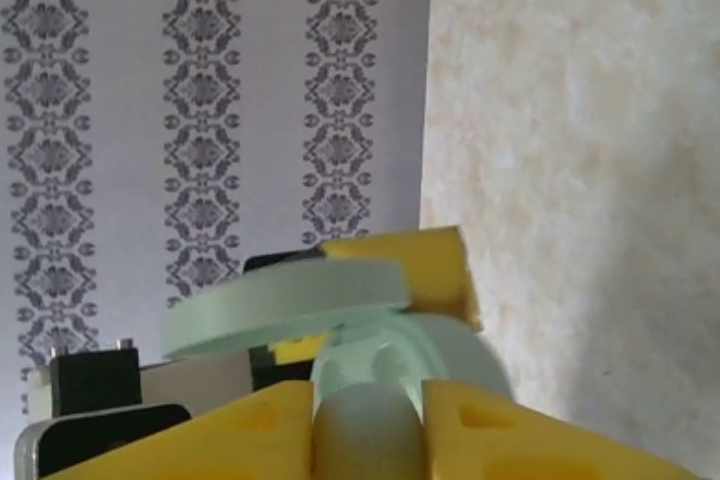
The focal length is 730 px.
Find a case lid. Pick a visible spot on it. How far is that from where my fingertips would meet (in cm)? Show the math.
Where the fingertips would meet: at (367, 418), depth: about 9.3 cm
Case lid: at (290, 301), depth: about 11.6 cm
Ahead = object depth - fingertip depth = 11.6 - 9.3 = 2.3 cm
Right of the fingertips: about -1.2 cm
Down from the fingertips: about -1.0 cm
Total distance = sqrt(ahead^2 + right^2 + down^2) = sqrt(2.3^2 + (-1.2)^2 + (-1.0)^2) = 2.8 cm
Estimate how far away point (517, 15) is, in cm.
51.2
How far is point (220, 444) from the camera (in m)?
0.073
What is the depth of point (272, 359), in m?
0.199
